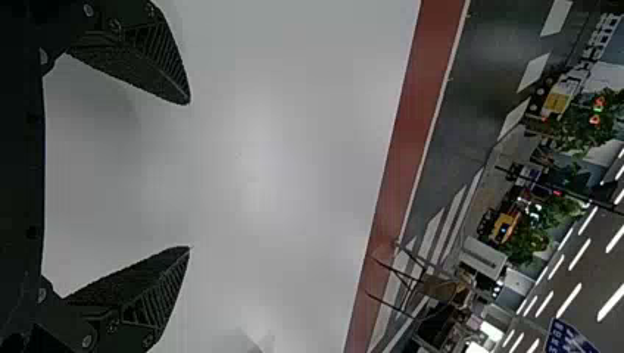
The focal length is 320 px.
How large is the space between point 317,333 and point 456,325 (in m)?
9.718

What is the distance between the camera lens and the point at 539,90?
24.152 ft

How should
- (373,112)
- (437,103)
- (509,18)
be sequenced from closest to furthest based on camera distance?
(373,112), (437,103), (509,18)

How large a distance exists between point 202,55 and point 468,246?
8.064m

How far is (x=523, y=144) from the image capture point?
25.435ft

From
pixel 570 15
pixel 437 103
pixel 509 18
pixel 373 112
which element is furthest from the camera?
pixel 570 15

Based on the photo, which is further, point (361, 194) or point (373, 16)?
point (361, 194)

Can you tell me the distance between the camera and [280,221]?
1.153 feet

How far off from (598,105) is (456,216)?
201.72 inches

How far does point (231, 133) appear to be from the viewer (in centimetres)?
25.3

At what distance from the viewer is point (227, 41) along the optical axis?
217 mm

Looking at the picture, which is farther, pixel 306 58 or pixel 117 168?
pixel 306 58

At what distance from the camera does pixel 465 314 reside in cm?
878.2

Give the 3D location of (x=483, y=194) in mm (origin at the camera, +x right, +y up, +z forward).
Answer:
(3805, -438, 7050)

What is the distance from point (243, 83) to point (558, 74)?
10010 millimetres

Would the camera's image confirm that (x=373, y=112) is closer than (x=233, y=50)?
No

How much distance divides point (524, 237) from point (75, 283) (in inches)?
438.22

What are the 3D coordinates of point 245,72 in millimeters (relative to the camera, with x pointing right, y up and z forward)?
(-50, 77, 238)

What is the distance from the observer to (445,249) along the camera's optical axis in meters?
6.166

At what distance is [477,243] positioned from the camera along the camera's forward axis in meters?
7.176

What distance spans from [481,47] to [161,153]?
372.9 centimetres

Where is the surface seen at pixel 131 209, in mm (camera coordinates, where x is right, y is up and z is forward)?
(-123, -24, 216)

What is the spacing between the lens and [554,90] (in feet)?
23.694
